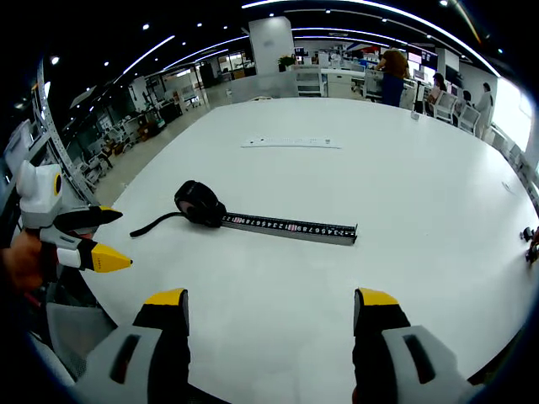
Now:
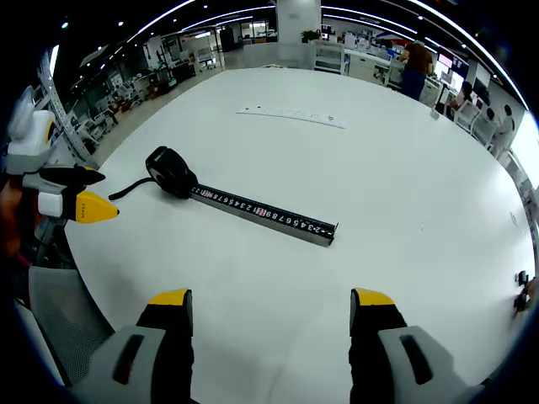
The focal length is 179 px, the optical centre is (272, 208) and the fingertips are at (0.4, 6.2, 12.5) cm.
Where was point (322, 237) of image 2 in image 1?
[347, 238]
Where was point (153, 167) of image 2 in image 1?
[185, 200]
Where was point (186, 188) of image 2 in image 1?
[218, 218]
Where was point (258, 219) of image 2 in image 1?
[291, 234]
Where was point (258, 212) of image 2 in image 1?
[290, 228]
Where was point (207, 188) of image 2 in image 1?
[238, 215]
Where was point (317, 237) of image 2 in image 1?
[342, 239]
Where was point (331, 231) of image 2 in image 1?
[353, 231]
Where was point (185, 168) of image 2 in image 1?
[215, 199]
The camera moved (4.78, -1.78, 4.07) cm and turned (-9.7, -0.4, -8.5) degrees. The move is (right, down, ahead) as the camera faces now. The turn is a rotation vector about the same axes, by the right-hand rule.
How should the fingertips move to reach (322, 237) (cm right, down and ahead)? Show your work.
Same point in image 1: (347, 238)
Lens distortion: too large to triangulate
Depth by eye ≈ 21.9 cm
Right of the camera ≈ 6.4 cm
Down from the camera ≈ 3.8 cm
From the fingertips = (right, down, depth) - fingertips = (6.4, 3.8, 21.9) - (0.4, 6.2, 12.5) = (6.0, -2.4, 9.4) cm
Would the fingertips close on that exact spot? no
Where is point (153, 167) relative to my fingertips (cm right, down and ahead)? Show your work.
Same point in image 1: (185, 200)
Lens distortion: too large to triangulate
Depth by eye ≈ 23.4 cm
Right of the camera ≈ -18.9 cm
Down from the camera ≈ -6.5 cm
From the fingertips = (right, down, depth) - fingertips = (-18.9, -6.5, 23.4) - (0.4, 6.2, 12.5) = (-19.3, -12.7, 10.9) cm
Would the fingertips close on that exact spot? no
